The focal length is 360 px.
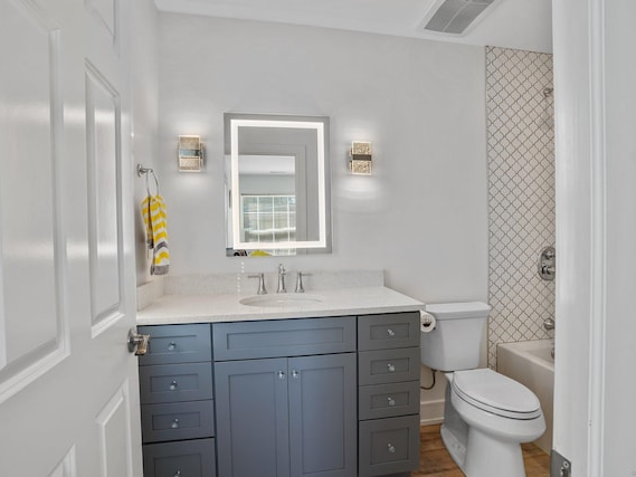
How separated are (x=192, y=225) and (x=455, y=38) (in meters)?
2.04

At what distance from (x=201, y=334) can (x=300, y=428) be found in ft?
2.08

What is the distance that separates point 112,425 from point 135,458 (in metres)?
0.24

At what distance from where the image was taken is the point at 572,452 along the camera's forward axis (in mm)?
399

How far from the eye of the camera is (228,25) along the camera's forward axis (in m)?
2.08

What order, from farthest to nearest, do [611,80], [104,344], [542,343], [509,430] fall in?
[542,343] > [509,430] > [104,344] > [611,80]

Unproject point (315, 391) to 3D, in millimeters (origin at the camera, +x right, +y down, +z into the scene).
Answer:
(-8, 718, 1672)

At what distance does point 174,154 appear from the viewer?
2.06 m

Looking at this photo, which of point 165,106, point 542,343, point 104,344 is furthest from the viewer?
point 542,343

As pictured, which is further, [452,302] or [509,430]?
[452,302]

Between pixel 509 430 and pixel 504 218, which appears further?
pixel 504 218

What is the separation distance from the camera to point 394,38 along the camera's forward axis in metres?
2.26

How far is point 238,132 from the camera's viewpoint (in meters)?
2.13

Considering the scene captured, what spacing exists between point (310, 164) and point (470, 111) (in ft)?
3.79

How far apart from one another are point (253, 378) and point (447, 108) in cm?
202

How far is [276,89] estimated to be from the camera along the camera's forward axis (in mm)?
2144

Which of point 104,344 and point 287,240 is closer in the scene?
point 104,344

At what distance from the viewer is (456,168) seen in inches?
92.5

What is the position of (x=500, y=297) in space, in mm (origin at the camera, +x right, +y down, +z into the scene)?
(1258, 408, 2402)

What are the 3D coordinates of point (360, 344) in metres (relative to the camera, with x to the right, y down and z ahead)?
(0.21, 0.51, 1.70)

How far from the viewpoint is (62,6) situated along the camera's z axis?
67cm

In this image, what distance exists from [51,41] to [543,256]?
4.48ft

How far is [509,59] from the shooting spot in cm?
239
